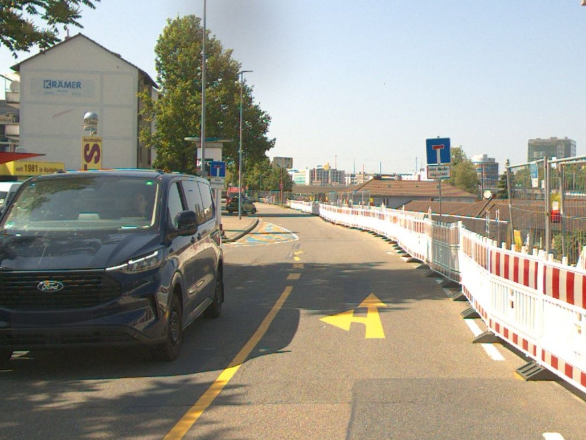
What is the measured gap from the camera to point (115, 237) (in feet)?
31.4

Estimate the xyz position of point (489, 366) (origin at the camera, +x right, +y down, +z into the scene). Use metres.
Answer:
(1.88, 1.34, 8.67)

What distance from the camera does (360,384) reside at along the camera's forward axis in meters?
8.06

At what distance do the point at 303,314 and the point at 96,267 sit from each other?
4507 millimetres

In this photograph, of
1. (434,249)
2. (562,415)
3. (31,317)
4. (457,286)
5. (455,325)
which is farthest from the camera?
(434,249)

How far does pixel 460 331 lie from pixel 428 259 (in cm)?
941

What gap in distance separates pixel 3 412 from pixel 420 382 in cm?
340

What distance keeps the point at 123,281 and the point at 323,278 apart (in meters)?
9.75

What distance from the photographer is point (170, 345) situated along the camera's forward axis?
31.7 ft

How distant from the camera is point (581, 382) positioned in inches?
284

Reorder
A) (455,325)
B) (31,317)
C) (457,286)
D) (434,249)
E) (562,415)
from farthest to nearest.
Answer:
(434,249) > (457,286) > (455,325) > (31,317) > (562,415)

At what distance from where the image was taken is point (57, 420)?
7017 mm

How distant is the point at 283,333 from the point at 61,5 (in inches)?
500

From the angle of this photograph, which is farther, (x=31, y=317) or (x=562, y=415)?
(x=31, y=317)

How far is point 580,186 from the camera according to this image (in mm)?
9381

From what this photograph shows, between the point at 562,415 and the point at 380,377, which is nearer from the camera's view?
the point at 562,415

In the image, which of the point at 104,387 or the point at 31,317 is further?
the point at 31,317

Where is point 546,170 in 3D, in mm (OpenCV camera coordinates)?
(2970, -556, 10547)

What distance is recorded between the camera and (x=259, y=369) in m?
9.00

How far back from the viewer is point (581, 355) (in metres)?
7.19

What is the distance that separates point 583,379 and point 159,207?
5981 mm

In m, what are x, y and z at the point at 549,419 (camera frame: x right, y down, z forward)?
(1.88, 1.40, 6.63)

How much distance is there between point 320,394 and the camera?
25.3ft
